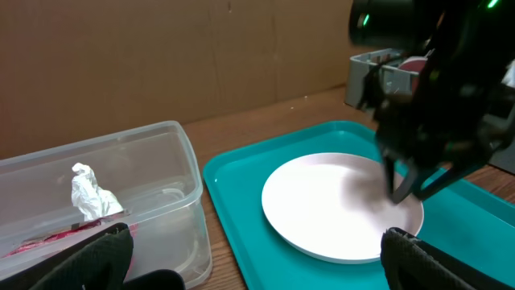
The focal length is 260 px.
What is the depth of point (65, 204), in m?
0.350
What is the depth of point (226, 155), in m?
0.437
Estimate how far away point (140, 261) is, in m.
0.221
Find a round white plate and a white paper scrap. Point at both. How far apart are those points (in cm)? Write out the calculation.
Round white plate: at (323, 210), depth: about 32.3 cm
White paper scrap: at (92, 193), depth: about 27.6 cm
Offset across the image: about 25.9 cm
Depth offset = 32.3 - 27.6 = 4.7 cm
Distance = sqrt(offset across the image^2 + depth offset^2) = sqrt(25.9^2 + 4.7^2) = 26.3 cm
